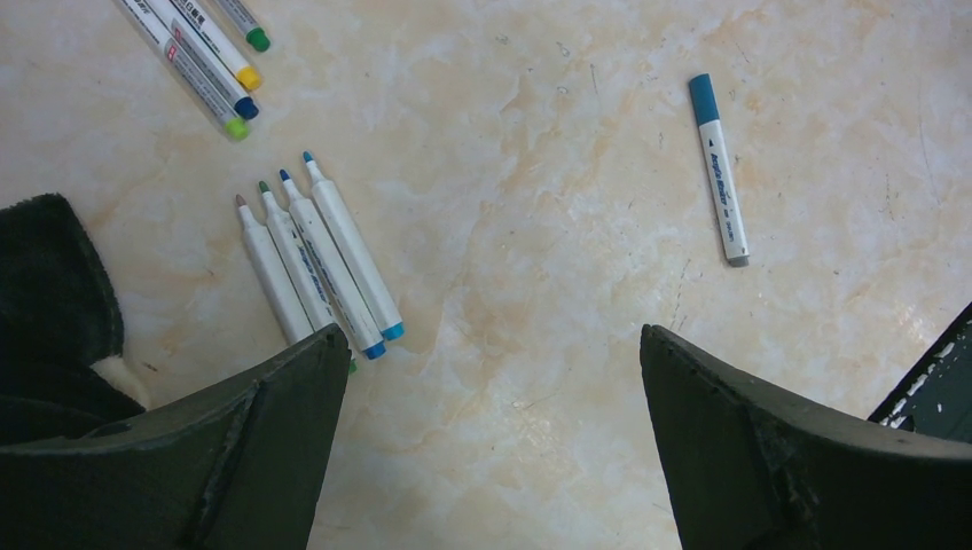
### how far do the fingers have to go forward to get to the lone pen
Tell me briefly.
Roughly 15.5 cm.

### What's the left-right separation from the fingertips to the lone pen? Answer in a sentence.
My estimate is 14.1 cm to the right.

